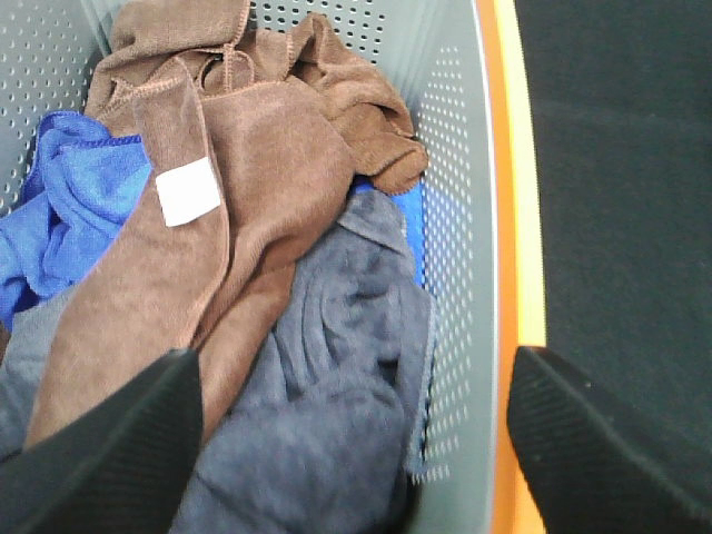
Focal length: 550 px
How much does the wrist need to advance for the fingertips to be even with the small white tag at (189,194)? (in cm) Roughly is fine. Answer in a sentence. The small white tag at (189,194) lies ahead of the gripper tips, along the gripper axis, by 17 cm.
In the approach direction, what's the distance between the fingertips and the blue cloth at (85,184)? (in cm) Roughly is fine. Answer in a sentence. The blue cloth at (85,184) lies ahead of the gripper tips, along the gripper axis, by 21 cm.
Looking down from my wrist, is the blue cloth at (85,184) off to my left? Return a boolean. true
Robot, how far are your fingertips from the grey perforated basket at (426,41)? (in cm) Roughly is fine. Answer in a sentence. The grey perforated basket at (426,41) is located 31 cm from the end effector's fingertips.
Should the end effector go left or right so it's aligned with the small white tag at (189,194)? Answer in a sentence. To reach the small white tag at (189,194), the hand has to go left.
